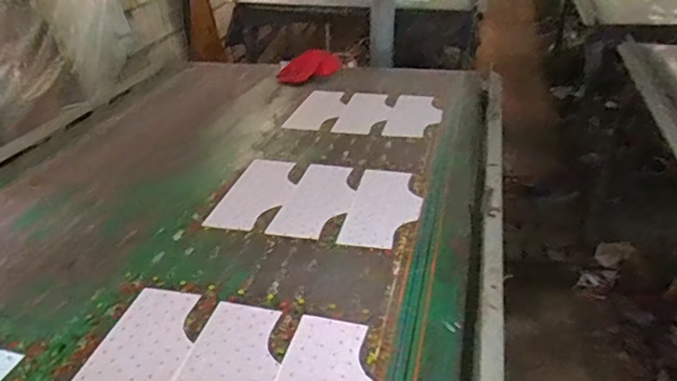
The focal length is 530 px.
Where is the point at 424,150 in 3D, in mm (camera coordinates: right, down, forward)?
(222, -102, 1364)

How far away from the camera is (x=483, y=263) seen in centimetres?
97.2

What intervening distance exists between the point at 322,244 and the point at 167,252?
304 mm

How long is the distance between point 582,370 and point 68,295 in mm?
1698

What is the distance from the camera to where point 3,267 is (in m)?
1.012

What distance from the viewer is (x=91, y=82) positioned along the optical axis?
7.380 ft

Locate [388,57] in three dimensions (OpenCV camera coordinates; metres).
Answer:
(0.256, -0.686, 2.740)

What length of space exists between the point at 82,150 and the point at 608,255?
6.671 ft

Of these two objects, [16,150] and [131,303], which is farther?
[16,150]

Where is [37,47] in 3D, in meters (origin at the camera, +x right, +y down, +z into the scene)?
(-1.052, -0.501, 1.860)

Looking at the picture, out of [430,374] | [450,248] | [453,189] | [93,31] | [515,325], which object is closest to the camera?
[430,374]

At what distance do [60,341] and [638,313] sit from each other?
206.7 centimetres

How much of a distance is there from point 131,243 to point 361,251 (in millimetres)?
472

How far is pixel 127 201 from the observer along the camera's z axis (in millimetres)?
1260

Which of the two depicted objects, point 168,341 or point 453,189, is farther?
point 453,189

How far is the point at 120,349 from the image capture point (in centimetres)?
82.4

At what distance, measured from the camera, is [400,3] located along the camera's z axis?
249.5 centimetres

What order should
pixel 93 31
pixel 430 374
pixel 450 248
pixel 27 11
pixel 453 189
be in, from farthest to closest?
pixel 93 31 > pixel 27 11 > pixel 453 189 > pixel 450 248 > pixel 430 374

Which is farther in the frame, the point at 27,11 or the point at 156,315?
the point at 27,11

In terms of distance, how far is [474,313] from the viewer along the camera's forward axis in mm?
892

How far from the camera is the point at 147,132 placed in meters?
1.679

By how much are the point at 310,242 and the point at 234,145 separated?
1.743 feet

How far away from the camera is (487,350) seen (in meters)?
0.834
